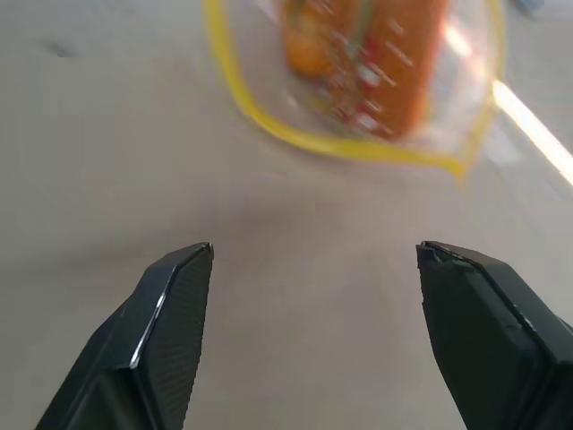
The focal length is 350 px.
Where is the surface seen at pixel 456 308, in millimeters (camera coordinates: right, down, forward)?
(37, 19, 74)

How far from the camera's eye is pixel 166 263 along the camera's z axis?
7.8 cm

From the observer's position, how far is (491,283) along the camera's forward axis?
6.9 cm

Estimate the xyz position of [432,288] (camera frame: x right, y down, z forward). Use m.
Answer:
(0.037, 0.018, 0.087)

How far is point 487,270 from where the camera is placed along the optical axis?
0.233 feet

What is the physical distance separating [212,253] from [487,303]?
72 mm

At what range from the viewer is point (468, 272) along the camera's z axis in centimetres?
7.4

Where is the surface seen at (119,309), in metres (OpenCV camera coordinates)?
(-0.031, 0.017, 0.066)

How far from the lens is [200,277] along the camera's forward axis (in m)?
0.088

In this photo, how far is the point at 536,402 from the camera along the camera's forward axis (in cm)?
5.7

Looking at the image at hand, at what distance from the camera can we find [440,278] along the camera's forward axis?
0.084m

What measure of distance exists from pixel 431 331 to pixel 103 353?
71mm

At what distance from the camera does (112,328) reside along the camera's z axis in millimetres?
62

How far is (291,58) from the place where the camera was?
18.6cm
